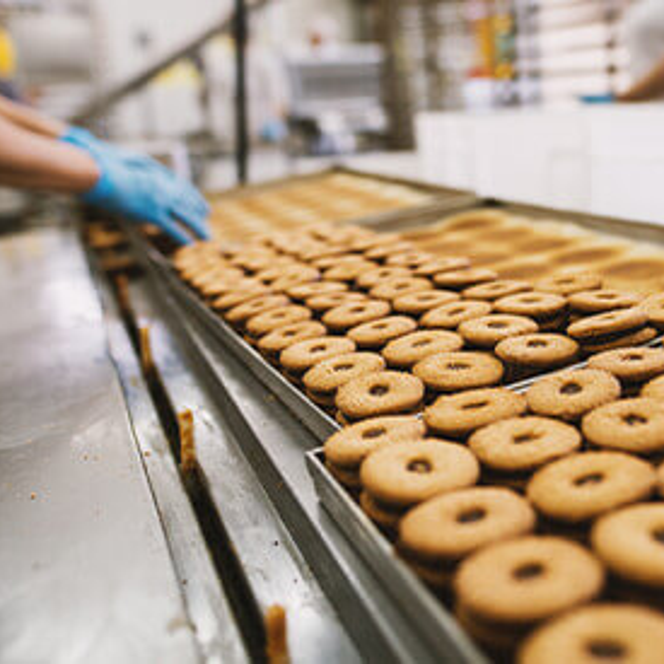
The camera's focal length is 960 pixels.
Relative to the camera, the tray of cookies @ (467,310) sits at a depth of 0.653m.
Along the camera's viewing axis, the blue latex glove @ (141,189) is 0.941m out.
